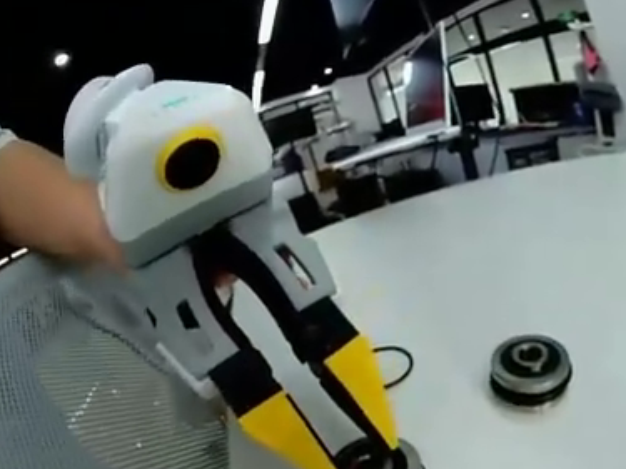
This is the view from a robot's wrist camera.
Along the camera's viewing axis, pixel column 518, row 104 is 2517 mm out.
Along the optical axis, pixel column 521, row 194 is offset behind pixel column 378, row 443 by 331 mm.
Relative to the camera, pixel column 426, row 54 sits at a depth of 694 mm.
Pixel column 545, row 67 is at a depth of 2509 mm.
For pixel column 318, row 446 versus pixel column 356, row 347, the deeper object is pixel column 356, row 347.
